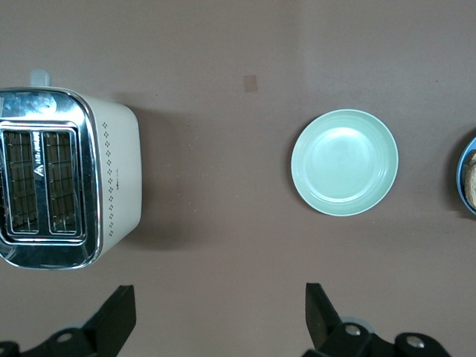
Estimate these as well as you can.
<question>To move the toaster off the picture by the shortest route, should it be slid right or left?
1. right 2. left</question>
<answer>2.</answer>
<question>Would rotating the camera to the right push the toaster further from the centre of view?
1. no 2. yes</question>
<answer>2.</answer>
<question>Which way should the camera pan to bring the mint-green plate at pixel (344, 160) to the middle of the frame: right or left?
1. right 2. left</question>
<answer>1.</answer>
